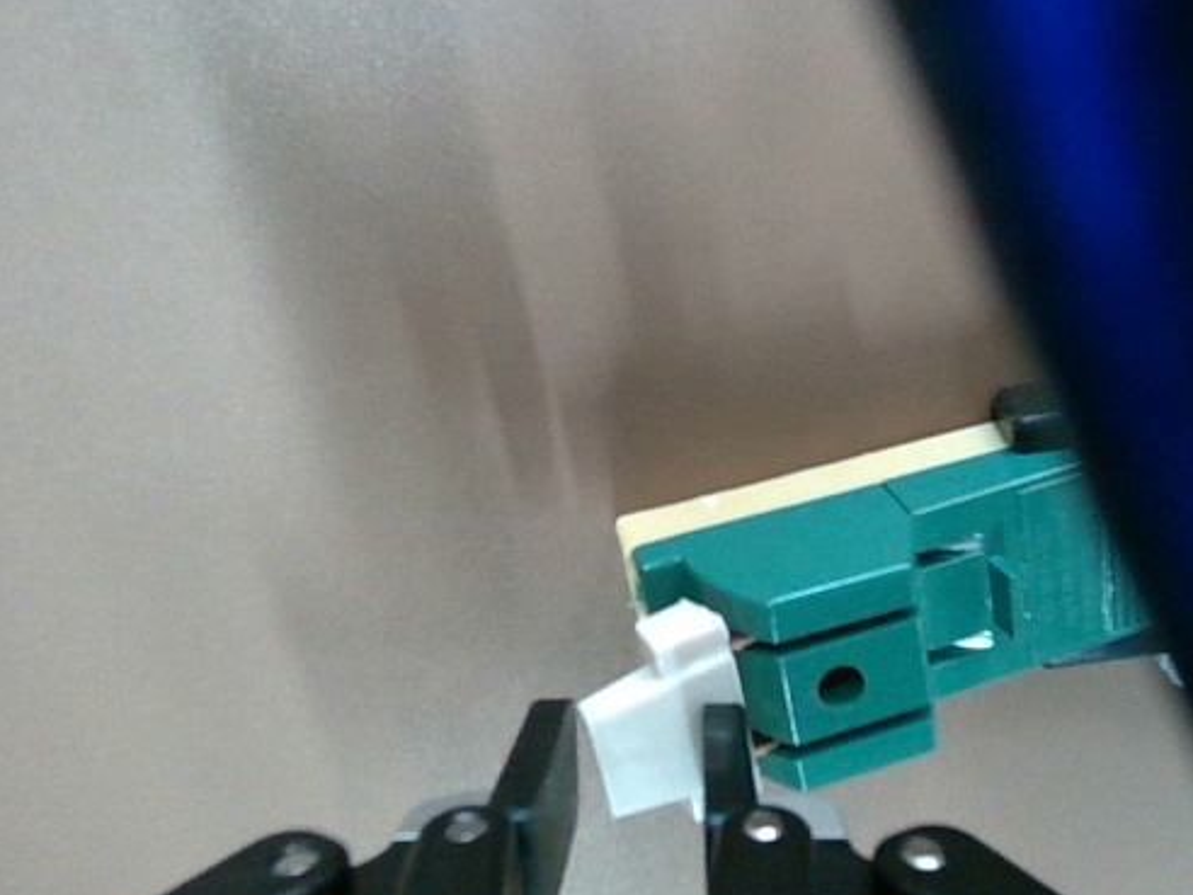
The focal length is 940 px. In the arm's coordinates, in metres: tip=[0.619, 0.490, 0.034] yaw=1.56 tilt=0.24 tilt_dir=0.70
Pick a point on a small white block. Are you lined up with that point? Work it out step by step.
Small white block: pixel (648, 740)
Going straight down, the gripper lands at: (637, 762)
Gap right in the picture ≈ 0.002 m
Gap up in the picture ≈ 0.008 m
Picture right, in the arm's axes = (cos(yaw), sin(yaw)) = (cos(1.56), sin(1.56)) = (0.011, 1.000)
Picture up, in the arm's axes = (-sin(yaw), cos(yaw)) = (-1.000, 0.011)
Move = gap right × picture right + gap up × picture up = 0.002 × (0.011, 1.000) + 0.008 × (-1.000, 0.011) = (-0.008, 0.002) m
Goal = tip + move = (0.619, 0.490) + (-0.008, 0.002) = (0.611, 0.492) m
Length of the move = √((-0.008)² + 0.002²) = 0.008 m
Lined up (within 0.02 m)? 0.008 < 0.02, so yes
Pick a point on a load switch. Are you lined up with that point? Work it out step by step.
Load switch: pixel (888, 612)
Going straight down, the gripper lands at: (637, 762)
Gap right in the picture ≈ 0.045 m
Gap up in the picture ≈ 0.025 m
Picture right, in the arm's axes = (cos(yaw), sin(yaw)) = (cos(1.56), sin(1.56)) = (0.011, 1.000)
Picture up, in the arm's axes = (-sin(yaw), cos(yaw)) = (-1.000, 0.011)
Move = gap right × picture right + gap up × picture up = 0.045 × (0.011, 1.000) + 0.025 × (-1.000, 0.011) = (-0.025, 0.045) m
Goal = tip + move = (0.619, 0.490) + (-0.025, 0.045) = (0.594, 0.535) m
Length of the move = √((-0.025)² + 0.045²) = 0.051 m
Lined up (within 0.02 m)? 0.051 ≥ 0.02, so no
